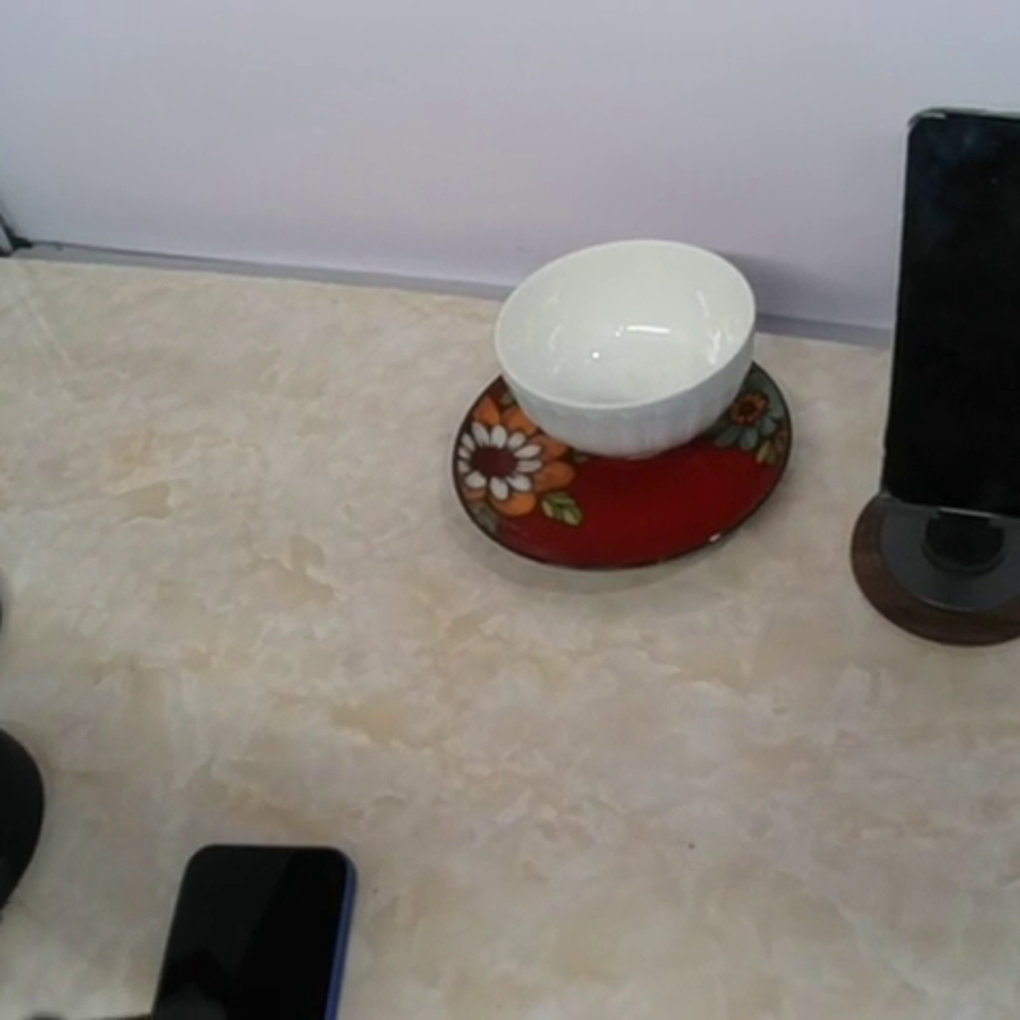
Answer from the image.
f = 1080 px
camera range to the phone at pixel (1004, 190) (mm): 344
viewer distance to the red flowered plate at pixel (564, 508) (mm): 497
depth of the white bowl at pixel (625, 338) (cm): 52
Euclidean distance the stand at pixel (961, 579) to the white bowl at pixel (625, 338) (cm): 20
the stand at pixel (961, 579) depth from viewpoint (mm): 433
